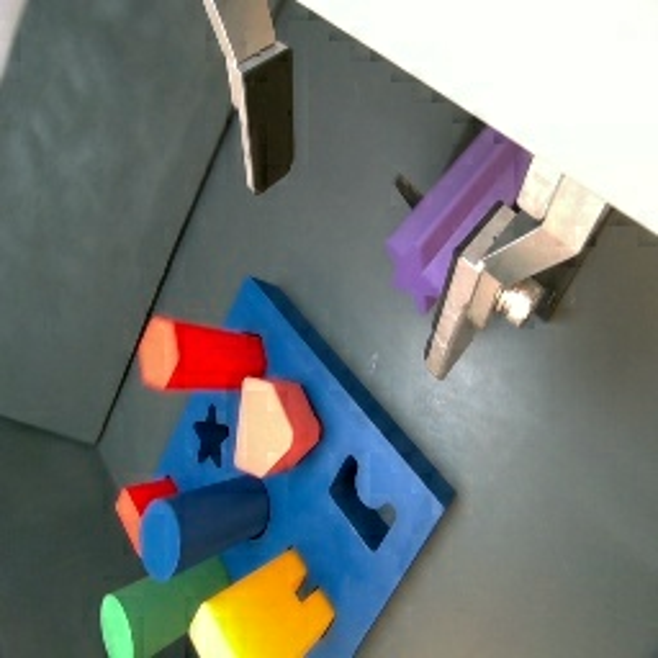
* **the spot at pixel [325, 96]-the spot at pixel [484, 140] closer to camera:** spot at pixel [484, 140]
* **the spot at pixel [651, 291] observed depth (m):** 0.275
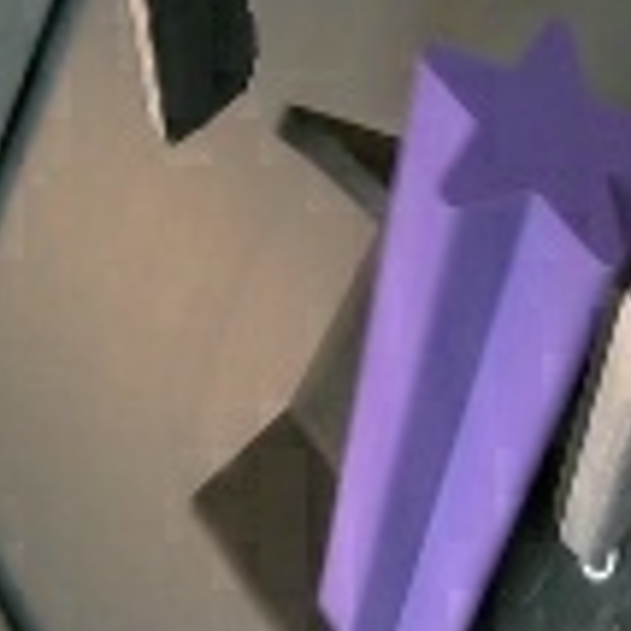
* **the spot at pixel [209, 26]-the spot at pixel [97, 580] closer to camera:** spot at pixel [209, 26]
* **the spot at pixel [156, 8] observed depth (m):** 0.155
